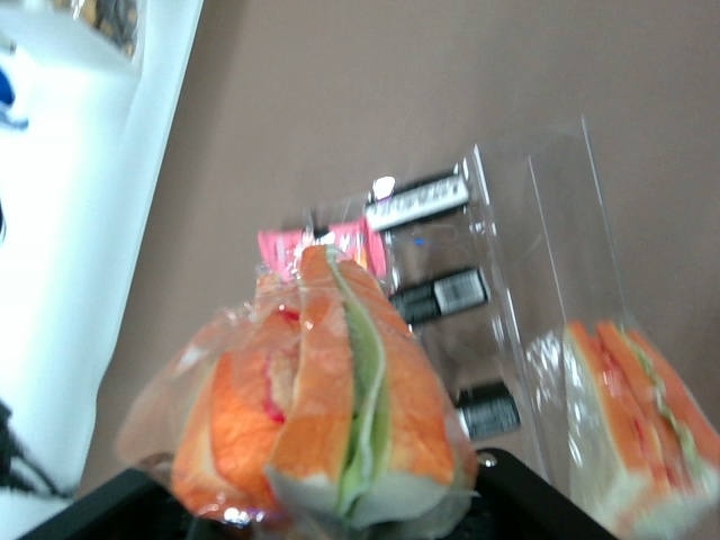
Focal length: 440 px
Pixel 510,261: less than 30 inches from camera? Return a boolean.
True
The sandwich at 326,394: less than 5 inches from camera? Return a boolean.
True
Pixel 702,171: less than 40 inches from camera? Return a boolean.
True
